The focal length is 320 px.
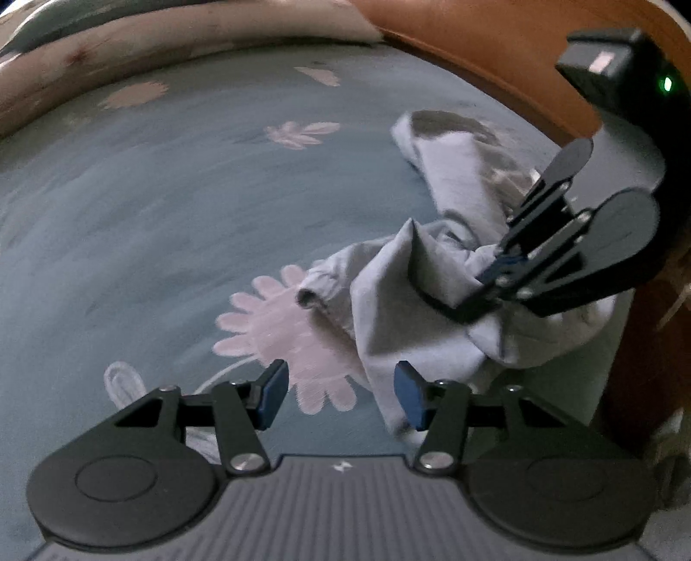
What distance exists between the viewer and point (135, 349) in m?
0.18

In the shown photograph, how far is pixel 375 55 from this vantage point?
2.252ft

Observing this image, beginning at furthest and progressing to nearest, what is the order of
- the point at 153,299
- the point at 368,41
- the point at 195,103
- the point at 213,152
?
the point at 368,41 → the point at 195,103 → the point at 213,152 → the point at 153,299

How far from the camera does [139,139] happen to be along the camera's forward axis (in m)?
0.32

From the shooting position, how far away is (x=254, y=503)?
1.77 inches

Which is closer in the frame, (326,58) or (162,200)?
(162,200)

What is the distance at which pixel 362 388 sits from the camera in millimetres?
200

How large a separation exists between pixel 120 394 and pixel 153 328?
5.2cm

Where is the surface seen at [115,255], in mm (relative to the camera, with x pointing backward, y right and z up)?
(-217, -190, 29)

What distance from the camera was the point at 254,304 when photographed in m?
0.22

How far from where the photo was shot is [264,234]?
0.26 m

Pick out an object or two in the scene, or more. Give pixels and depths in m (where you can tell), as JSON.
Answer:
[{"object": "bed cover", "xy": [143, 207], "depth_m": 0.253}, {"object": "grey garment", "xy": [389, 311]}]

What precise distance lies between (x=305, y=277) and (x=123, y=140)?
0.33 metres

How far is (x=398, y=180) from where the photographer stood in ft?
1.12

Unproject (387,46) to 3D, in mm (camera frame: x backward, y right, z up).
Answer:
(-803, 141, 781)

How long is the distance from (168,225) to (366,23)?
88.1 centimetres

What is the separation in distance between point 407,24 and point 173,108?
0.97 metres

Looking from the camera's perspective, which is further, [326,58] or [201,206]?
[326,58]
